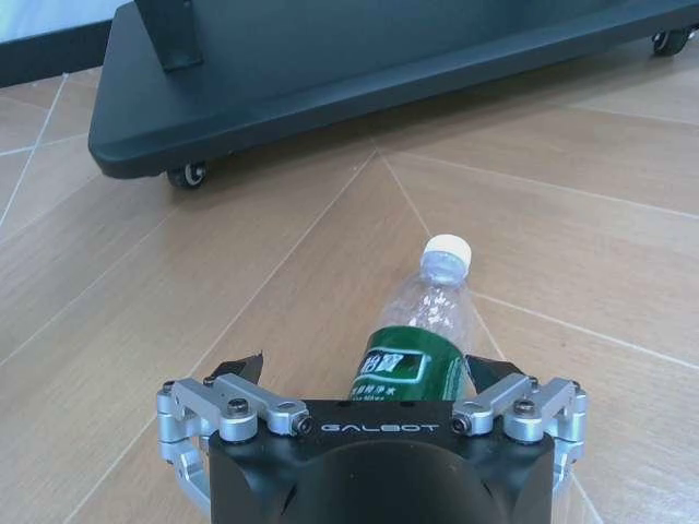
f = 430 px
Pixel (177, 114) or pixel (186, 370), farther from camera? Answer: pixel (177, 114)
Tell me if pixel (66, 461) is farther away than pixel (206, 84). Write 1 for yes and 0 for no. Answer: 0
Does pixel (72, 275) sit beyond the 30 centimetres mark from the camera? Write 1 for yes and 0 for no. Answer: 1
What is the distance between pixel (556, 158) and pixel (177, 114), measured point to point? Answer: about 34.5 centimetres
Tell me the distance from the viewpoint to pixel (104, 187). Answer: about 46.2 centimetres
